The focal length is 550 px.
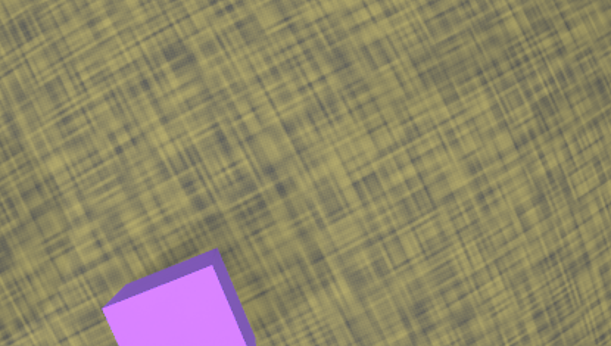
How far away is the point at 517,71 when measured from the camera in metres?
0.225

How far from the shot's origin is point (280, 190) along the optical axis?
213 mm

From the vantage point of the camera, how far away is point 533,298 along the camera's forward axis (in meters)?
0.227

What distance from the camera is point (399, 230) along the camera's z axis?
0.219 meters

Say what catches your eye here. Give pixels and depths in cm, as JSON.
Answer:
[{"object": "block", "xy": [183, 330], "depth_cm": 17.0}]

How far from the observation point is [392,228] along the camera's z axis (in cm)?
21.9

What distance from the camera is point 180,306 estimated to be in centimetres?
17.0

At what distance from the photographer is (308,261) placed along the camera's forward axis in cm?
21.5
